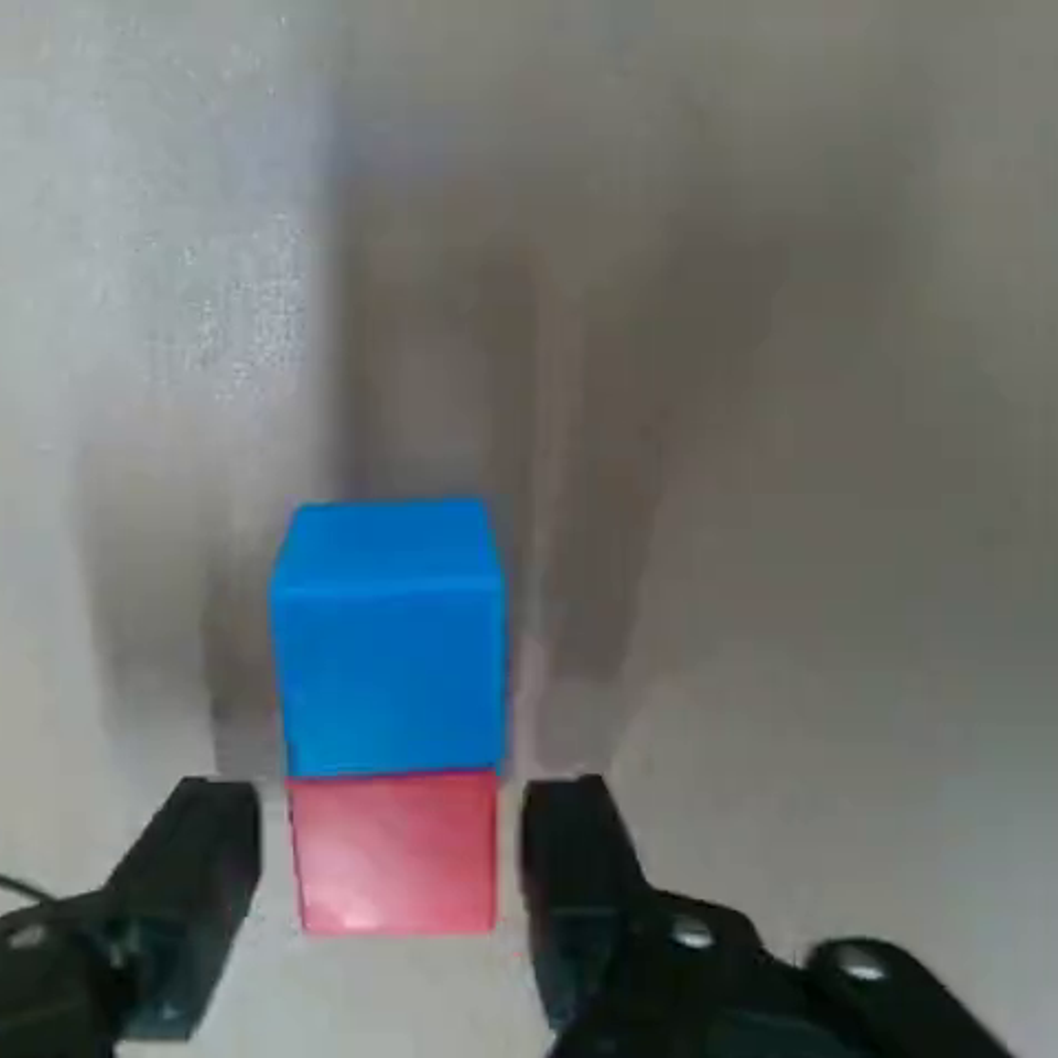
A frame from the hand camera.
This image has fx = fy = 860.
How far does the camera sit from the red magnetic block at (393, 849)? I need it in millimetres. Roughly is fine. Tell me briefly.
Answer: 135 mm.
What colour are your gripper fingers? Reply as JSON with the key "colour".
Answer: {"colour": "black"}
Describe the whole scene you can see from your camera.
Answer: A blue block and a red block sit directly against each other on a plain greyish surface. Two black gripper fingers reach in from the bottom, one on each side of the red block. Soft shadows stretch across the surface behind the blocks.
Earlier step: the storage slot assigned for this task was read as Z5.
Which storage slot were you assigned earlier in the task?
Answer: The assigned storage slot was Z5.
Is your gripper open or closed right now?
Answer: It is open.
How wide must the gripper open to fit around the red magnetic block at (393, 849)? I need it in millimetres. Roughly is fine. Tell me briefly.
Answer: My estimate is 32 mm.
